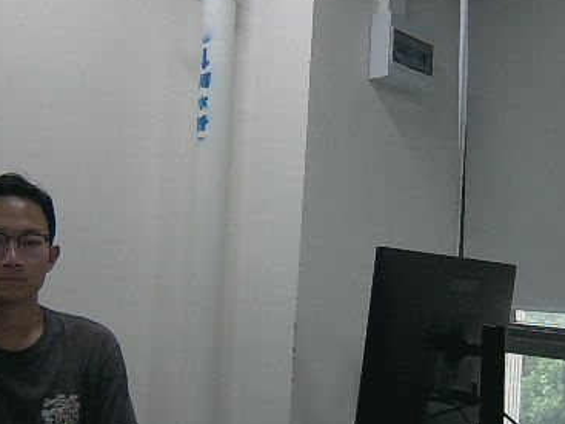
estimated depth of the surface at [136, 218] (cm) ... 270
the surface at [514, 116] distance to camera (cm) ... 291
measured distance the surface at [459, 48] to the surface at [402, 3] (cm) ... 47
depth to the surface at [319, 168] (cm) ... 247
depth of the surface at [402, 3] (cm) ... 273
farther target (the surface at [459, 48], the surface at [356, 71]) ... surface at [459, 48]
camera-to-surface at [294, 212] distance (cm) ... 243
the surface at [136, 218] / the surface at [356, 71] distance (cm) ... 96
